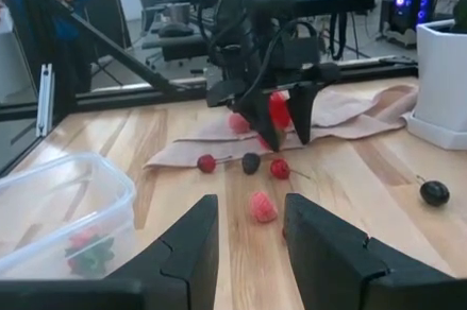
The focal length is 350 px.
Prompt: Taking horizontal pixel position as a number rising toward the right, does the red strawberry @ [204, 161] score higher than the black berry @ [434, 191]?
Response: no

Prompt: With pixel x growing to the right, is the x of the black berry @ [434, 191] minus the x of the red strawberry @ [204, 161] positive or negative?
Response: positive

